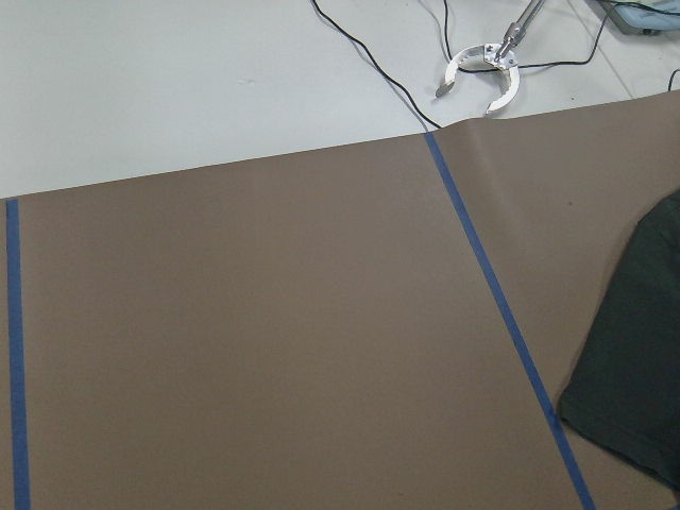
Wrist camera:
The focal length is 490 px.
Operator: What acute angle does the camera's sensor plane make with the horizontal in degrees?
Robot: 26
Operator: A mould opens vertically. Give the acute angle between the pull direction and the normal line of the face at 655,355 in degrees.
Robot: 1
